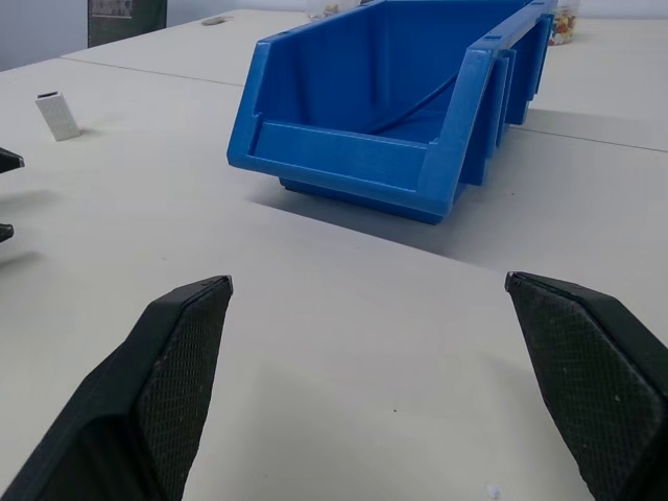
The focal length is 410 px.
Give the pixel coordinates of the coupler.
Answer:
[58,116]

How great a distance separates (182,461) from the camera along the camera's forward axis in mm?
70

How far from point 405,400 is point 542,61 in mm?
232

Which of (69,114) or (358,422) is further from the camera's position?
(69,114)

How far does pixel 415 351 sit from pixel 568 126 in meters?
0.224

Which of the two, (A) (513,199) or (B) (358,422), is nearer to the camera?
(B) (358,422)

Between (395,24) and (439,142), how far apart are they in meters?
0.166

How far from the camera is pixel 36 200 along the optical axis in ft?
0.838

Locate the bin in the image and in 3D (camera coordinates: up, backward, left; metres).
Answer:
(402, 98), at (0.115, -0.307, -0.056)

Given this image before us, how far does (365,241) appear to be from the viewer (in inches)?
7.83

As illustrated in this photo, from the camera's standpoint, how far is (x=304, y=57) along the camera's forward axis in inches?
8.79

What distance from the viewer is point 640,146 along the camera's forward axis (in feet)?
0.815

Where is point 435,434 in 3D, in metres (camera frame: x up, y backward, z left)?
(-0.053, -0.119, -0.031)

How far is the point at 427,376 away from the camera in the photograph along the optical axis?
0.135 m

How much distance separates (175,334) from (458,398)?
93 mm

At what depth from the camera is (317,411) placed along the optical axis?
12.5 cm

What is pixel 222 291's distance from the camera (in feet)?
0.317

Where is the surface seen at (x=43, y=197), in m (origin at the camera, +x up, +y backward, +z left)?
(0.035, -0.259, 0.182)

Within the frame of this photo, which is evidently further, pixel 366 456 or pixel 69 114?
pixel 69 114
